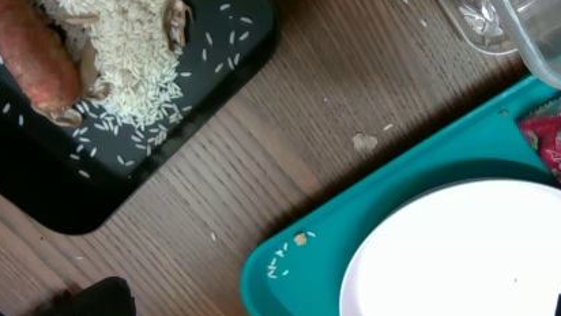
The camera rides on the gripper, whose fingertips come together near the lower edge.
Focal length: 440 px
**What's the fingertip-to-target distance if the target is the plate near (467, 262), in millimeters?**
218 mm

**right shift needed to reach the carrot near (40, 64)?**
no

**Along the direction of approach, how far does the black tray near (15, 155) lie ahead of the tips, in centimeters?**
16.2 cm

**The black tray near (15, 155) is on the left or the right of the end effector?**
left

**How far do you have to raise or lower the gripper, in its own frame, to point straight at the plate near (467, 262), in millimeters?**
126 mm down

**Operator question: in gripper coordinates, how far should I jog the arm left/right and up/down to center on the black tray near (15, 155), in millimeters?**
198 mm to the left / 49 mm down

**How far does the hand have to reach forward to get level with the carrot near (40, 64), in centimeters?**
14.6 cm

